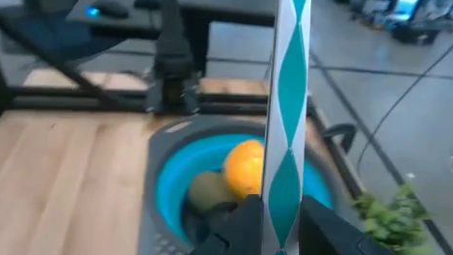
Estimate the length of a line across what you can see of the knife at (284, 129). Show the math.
Real size: about 1.2 cm
Edge pixels: (265, 129), (304, 131)
Size in the image = sqrt((304 - 265)^2 + (131 - 129)^2) = 39 px
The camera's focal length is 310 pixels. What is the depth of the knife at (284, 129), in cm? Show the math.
Depth = focal length * real size / size in the image = 310 * 1.2 / 39 = 9.5 cm
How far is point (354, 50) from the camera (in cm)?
365.7
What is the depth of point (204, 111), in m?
0.769
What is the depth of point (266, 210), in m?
0.101
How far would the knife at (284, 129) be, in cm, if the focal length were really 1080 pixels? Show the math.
Depth = focal length * real size / size in the image = 1080 * 1.2 / 39 = 33.2 cm
